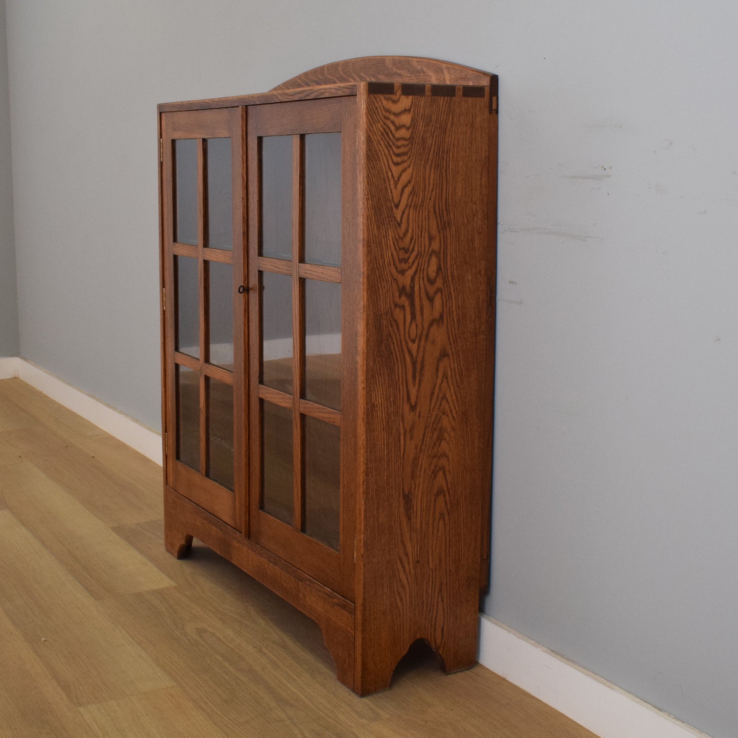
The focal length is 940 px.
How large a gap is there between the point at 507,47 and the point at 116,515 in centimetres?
187

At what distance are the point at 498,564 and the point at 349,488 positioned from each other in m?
0.40

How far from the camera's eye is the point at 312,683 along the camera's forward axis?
1.95m

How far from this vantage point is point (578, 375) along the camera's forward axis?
176 centimetres

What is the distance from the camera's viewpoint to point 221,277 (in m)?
2.24

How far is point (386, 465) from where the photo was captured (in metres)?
1.83

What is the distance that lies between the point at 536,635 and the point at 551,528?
0.80ft

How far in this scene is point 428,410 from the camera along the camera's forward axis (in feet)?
6.10

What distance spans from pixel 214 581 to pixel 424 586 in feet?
2.43

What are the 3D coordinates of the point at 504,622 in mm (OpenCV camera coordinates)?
(290, 544, 2016)

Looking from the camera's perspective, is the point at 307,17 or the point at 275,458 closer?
the point at 275,458

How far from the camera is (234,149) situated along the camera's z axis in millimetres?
2094

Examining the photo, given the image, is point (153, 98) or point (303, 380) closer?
point (303, 380)

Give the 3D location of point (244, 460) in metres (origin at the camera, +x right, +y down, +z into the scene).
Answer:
(-0.29, 0.21, 2.20)

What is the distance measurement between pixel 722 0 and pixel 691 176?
10.5 inches

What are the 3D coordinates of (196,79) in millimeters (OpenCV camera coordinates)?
(-565, -949, 3088)

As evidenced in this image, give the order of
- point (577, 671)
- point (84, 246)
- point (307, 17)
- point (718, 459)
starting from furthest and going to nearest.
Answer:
point (84, 246), point (307, 17), point (577, 671), point (718, 459)

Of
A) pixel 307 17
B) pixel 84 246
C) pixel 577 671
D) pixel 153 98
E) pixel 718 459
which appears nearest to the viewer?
pixel 718 459

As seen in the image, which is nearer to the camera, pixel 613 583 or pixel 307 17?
pixel 613 583

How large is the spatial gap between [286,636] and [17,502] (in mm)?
1283

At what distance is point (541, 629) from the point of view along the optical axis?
1917 millimetres

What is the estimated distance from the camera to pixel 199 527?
245 centimetres

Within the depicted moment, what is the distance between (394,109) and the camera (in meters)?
1.73
